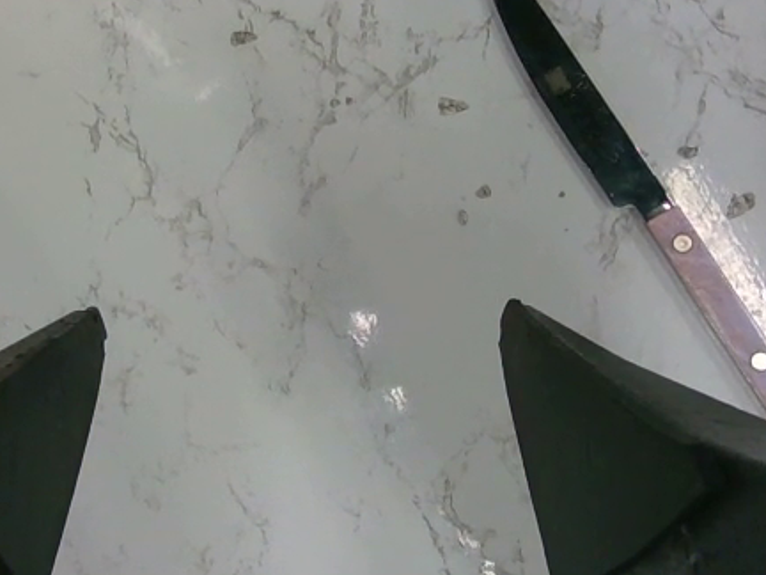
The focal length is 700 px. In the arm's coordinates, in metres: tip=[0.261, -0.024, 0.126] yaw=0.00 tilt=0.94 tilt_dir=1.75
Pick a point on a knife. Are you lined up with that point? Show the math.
Knife: pixel (616, 169)
Spot straight below the gripper: (373, 296)
Offset right in the picture ~ 0.086 m
Offset up in the picture ~ 0.044 m
Picture right, in the arm's axes = (cos(yaw), sin(yaw)) = (cos(0.00), sin(0.00)) = (1.000, 0.000)
Picture up, in the arm's axes = (-sin(yaw), cos(yaw)) = (0.000, 1.000)
Move = offset right * picture right + offset up * picture up = 0.086 * (1.000, 0.000) + 0.044 * (0.000, 1.000) = (0.086, 0.044) m
New position = tip + move = (0.261, -0.024) + (0.086, 0.044) = (0.347, 0.020) m
Length of the move = sqrt(0.086**2 + 0.044**2) = 0.097 m
Lined up (within 0.02 m)? 0.097 >= 0.02, so no
